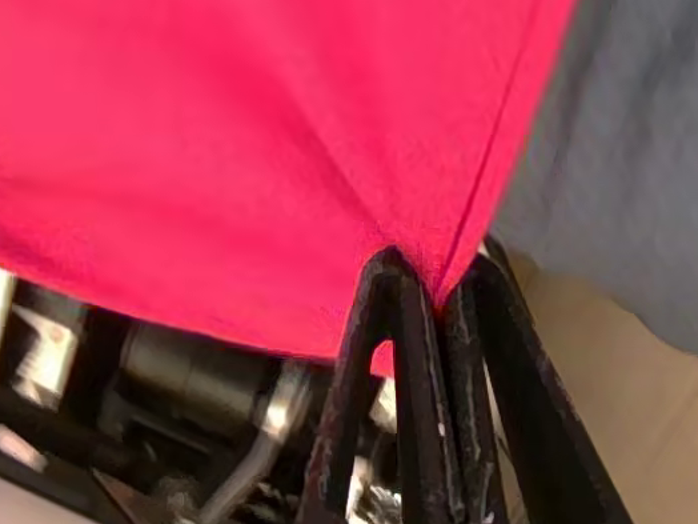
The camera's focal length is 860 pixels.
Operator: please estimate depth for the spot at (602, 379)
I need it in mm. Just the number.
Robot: 822
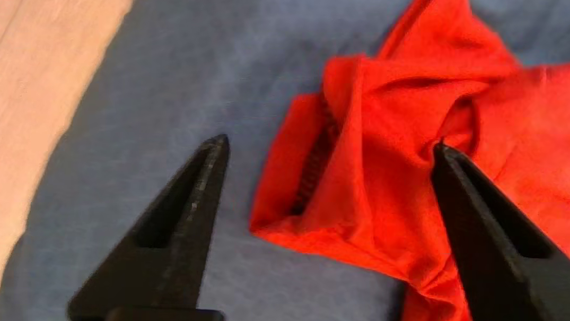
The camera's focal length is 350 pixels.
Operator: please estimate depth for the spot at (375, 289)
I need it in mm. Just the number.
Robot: 149
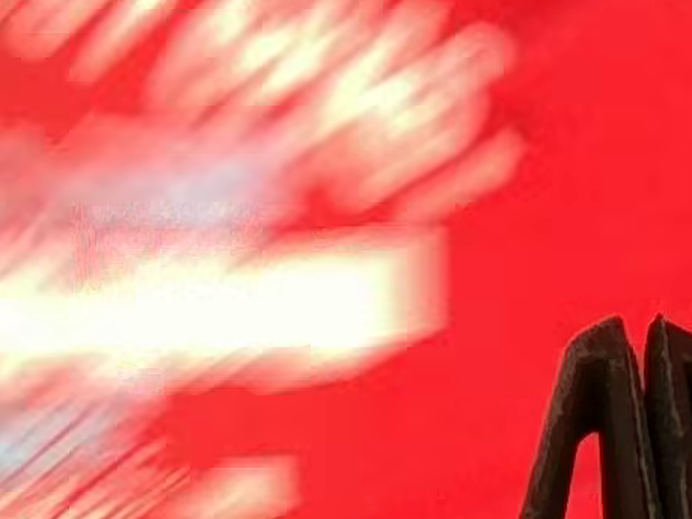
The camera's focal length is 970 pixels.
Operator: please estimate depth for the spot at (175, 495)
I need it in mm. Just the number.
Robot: 209
